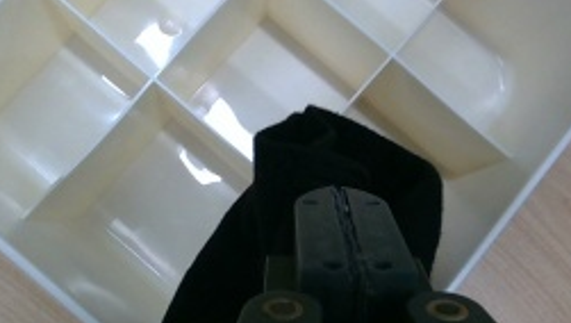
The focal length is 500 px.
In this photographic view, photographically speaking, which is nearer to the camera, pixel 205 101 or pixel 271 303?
pixel 271 303

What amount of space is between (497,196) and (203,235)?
0.390ft

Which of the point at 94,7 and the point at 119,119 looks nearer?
the point at 119,119

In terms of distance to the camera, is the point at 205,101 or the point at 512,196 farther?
the point at 205,101

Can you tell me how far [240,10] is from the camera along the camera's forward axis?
20.0 centimetres

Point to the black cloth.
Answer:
[269,224]

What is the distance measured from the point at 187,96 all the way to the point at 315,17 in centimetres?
6.4

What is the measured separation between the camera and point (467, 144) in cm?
19.5

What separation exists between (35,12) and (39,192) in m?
0.07

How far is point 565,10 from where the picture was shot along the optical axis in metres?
0.19

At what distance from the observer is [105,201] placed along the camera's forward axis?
0.21 m

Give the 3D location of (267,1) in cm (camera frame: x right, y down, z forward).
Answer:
(-0.8, -6.8, 21.8)

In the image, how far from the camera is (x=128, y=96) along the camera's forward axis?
0.722ft

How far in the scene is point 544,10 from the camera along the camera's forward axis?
20.1 centimetres

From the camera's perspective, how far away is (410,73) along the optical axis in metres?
0.18

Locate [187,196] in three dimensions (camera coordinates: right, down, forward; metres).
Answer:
(-0.042, 0.016, 0.216)

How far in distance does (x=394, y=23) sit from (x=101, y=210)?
0.516 feet

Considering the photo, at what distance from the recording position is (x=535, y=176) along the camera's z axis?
0.486 feet
